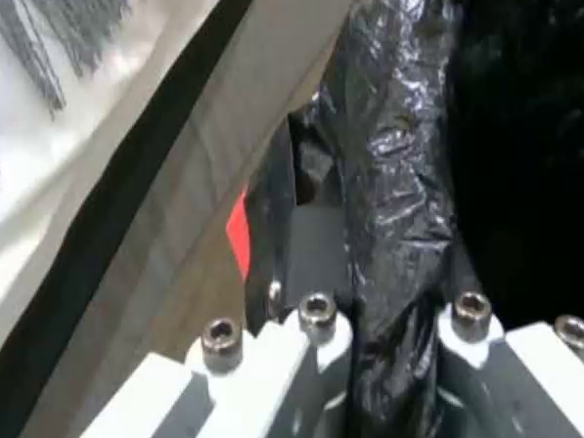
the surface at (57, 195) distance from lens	13.4 inches
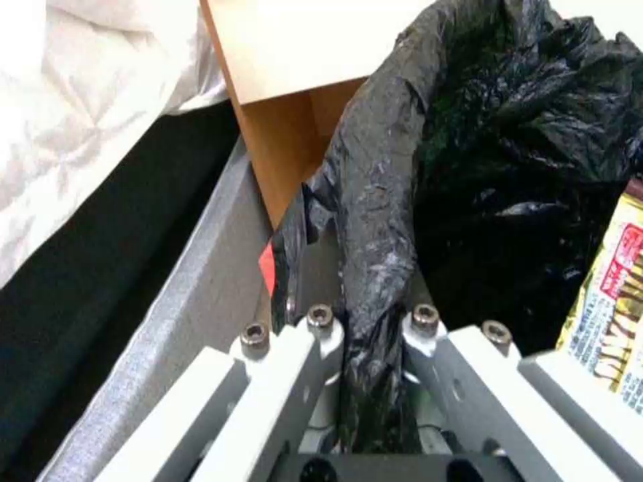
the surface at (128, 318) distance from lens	16.1 inches
